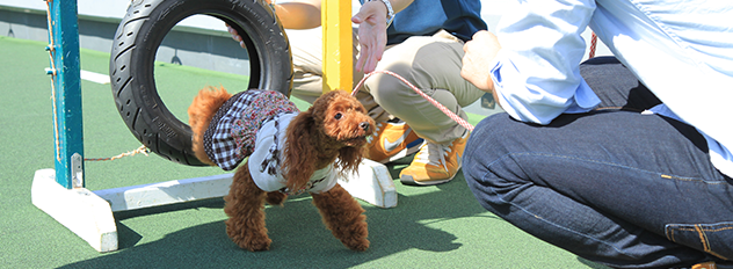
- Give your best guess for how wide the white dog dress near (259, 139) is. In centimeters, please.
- 21.7 cm
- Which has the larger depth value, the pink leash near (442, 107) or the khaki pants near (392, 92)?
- the khaki pants
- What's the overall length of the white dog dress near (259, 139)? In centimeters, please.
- 31.9 cm
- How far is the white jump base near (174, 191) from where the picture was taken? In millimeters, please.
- 2174 mm
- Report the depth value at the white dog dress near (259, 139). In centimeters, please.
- 190.5 cm
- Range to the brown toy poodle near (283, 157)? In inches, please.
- 71.5 in
